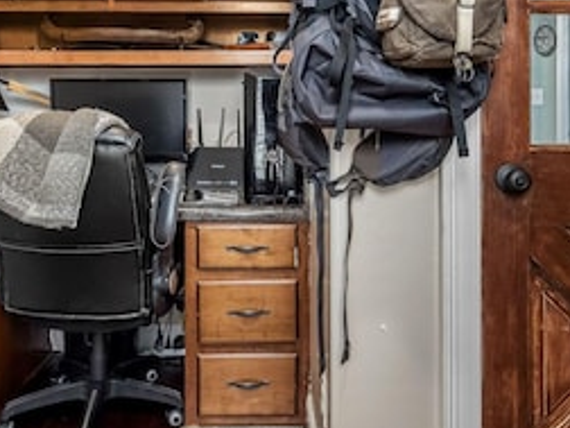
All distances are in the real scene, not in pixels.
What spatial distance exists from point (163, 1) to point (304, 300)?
1345 mm

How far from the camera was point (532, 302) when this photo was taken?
1.63 meters

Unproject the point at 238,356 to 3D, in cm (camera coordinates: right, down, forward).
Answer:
(-16, 49, 254)

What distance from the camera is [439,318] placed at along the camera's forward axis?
1633 mm

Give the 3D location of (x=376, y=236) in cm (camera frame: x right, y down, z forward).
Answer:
(21, 4, 161)

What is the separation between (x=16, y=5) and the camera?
2790 mm

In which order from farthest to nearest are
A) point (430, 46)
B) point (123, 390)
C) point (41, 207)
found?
point (123, 390) → point (41, 207) → point (430, 46)

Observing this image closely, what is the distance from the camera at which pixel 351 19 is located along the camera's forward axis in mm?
1421

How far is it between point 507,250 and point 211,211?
45.6 inches

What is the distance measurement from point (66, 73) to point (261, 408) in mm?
1712

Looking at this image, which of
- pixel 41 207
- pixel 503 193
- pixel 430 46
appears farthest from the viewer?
pixel 41 207

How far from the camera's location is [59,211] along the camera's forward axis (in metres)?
2.06

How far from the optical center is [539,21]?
5.10ft

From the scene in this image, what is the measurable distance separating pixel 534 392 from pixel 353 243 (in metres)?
0.55

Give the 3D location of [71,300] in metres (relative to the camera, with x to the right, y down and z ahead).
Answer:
(-0.69, 0.26, 2.30)

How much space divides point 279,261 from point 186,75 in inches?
43.1

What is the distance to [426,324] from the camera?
1649 mm

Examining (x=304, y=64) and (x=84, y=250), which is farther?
(x=84, y=250)

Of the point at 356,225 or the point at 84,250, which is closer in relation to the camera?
the point at 356,225

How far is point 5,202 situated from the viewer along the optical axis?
207 centimetres

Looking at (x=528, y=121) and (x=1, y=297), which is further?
(x=1, y=297)

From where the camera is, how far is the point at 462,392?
164 cm

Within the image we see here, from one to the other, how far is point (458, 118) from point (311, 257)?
1023 mm
